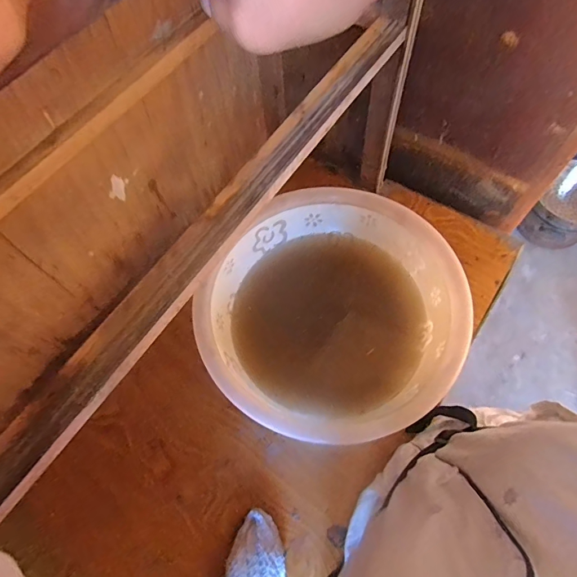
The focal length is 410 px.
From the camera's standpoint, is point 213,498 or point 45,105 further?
point 213,498

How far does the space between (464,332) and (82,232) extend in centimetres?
53.0

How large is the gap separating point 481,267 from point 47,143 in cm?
66.9

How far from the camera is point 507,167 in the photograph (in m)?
0.682

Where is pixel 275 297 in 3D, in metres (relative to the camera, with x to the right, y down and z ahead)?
(-0.021, 0.014, 0.660)

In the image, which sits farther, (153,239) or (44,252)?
(153,239)

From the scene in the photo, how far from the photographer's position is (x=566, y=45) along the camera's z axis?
486 millimetres

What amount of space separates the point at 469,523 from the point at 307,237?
511 mm

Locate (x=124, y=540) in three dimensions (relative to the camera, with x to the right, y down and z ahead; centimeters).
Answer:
(-22.6, 34.7, 55.9)

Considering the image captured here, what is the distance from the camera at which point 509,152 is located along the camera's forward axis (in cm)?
66.0

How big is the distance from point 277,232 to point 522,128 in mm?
404

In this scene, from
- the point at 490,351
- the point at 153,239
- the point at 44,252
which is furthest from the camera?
the point at 490,351

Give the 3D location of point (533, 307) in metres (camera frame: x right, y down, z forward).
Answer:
(0.931, 0.072, 1.541)

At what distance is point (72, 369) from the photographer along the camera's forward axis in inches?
12.99

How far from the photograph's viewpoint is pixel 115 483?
593mm

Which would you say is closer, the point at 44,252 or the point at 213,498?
the point at 44,252

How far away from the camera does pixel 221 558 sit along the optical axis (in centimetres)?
55.8

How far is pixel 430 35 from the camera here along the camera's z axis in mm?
589

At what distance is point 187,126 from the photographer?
0.651 m

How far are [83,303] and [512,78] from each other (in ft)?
2.319

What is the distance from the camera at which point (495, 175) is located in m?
0.710

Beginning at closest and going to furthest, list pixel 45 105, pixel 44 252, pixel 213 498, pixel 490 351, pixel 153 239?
1. pixel 45 105
2. pixel 44 252
3. pixel 213 498
4. pixel 153 239
5. pixel 490 351

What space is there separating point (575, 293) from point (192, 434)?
155.7 cm
